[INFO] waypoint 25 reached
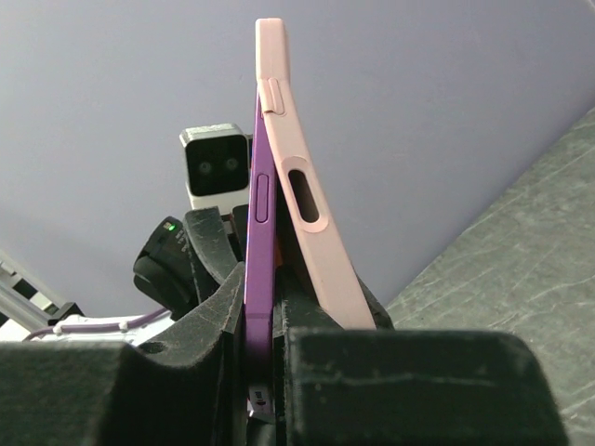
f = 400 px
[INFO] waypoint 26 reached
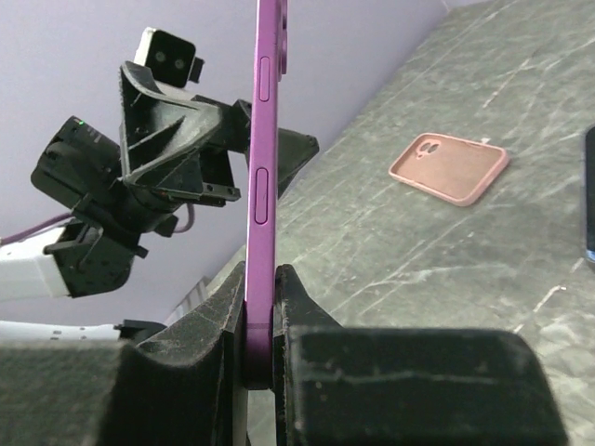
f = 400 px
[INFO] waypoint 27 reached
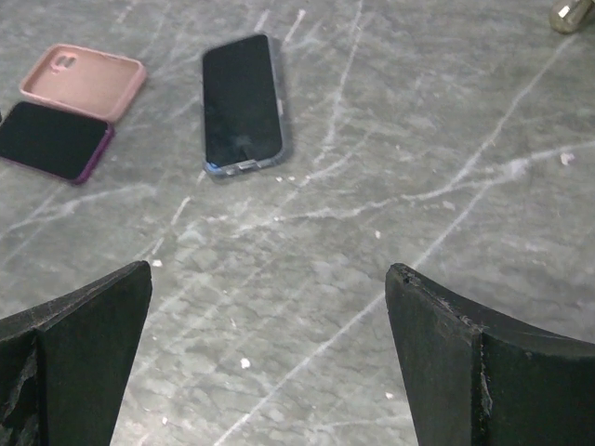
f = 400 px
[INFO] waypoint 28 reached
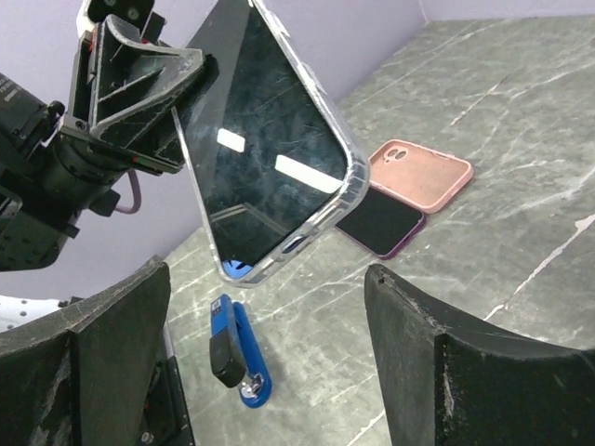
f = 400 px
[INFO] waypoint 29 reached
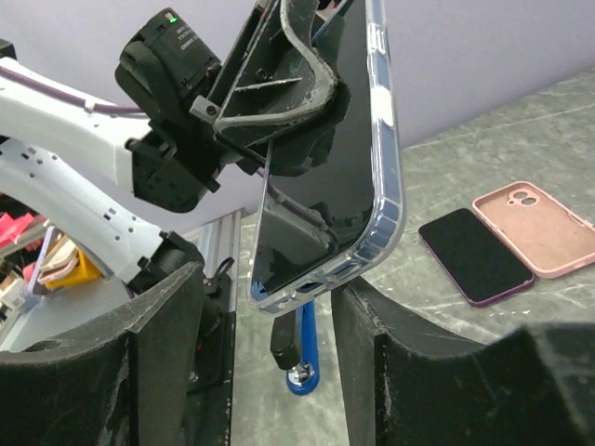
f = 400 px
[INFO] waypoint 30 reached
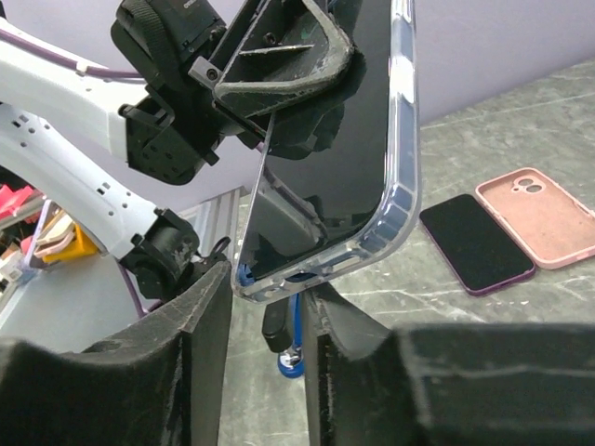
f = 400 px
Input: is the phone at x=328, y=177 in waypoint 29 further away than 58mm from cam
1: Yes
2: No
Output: 1
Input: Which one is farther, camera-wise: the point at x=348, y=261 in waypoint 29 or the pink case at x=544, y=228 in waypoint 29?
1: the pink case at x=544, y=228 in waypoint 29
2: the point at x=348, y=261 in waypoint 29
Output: 1
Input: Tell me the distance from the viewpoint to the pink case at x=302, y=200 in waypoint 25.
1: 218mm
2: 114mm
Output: 2
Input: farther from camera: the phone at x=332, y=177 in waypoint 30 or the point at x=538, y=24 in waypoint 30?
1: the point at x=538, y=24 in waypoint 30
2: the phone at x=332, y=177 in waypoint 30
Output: 1
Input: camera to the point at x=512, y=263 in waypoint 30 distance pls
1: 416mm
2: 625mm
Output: 1
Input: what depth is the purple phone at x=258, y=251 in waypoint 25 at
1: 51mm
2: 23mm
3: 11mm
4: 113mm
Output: 4
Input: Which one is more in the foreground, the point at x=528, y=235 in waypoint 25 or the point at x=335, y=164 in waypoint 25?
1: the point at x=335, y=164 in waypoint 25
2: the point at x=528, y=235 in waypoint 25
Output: 2
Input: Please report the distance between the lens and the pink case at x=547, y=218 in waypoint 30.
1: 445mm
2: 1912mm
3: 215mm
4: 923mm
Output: 1
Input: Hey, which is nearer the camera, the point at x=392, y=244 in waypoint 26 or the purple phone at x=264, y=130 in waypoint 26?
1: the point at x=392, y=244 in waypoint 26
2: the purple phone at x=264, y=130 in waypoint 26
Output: 2
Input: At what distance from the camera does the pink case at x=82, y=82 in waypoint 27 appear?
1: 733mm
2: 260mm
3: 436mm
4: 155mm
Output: 3
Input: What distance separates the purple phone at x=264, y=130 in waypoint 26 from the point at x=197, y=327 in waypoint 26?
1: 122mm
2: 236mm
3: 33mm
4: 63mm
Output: 4
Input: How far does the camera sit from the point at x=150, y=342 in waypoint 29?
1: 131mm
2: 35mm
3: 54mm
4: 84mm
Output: 4
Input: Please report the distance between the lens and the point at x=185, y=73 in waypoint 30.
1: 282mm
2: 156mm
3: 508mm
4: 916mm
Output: 1
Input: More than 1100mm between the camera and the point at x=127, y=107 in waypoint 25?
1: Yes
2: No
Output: 2
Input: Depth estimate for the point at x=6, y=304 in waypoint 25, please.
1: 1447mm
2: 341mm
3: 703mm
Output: 3
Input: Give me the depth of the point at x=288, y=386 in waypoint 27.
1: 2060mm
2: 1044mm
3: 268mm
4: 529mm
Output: 3
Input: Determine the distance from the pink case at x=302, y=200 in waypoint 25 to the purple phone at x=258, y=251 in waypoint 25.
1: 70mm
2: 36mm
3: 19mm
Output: 3
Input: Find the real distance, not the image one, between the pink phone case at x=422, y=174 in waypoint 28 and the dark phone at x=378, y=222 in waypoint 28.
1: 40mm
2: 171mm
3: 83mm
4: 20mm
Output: 3
